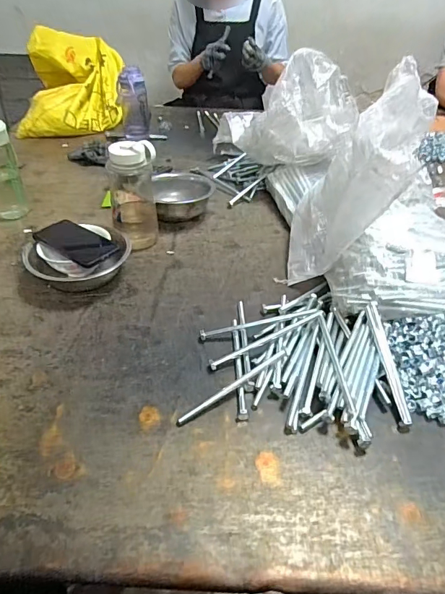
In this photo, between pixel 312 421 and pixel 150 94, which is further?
pixel 150 94

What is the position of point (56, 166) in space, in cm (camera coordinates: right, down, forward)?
(-45.5, -35.8, 115.1)

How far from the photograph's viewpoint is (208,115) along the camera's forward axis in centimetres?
149.5

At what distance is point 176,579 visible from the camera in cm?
42.6

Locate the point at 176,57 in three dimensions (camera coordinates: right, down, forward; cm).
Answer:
(-19.0, -99.0, 173.5)

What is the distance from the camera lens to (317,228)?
774 millimetres

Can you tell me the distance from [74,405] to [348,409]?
14.60 inches

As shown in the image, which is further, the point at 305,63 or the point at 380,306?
the point at 305,63

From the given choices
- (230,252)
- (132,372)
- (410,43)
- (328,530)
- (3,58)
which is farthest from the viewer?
(3,58)

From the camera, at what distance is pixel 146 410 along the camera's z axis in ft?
1.889

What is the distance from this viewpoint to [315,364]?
0.620 meters

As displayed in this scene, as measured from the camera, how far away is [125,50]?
2.290 m

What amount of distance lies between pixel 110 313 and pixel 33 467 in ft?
0.897

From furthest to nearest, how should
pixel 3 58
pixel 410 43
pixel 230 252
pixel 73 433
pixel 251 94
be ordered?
pixel 3 58 > pixel 410 43 > pixel 251 94 > pixel 230 252 > pixel 73 433

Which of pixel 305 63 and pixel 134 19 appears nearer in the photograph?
pixel 305 63

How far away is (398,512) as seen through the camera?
47.9 cm

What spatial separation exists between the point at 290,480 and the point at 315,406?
10.8 centimetres

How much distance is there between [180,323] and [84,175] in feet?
2.031

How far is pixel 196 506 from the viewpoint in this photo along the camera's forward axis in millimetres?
480

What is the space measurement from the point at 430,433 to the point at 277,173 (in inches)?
26.70

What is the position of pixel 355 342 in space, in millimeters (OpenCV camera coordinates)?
(204, 69, 641)

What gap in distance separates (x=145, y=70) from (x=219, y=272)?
200.2cm

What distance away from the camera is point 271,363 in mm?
623
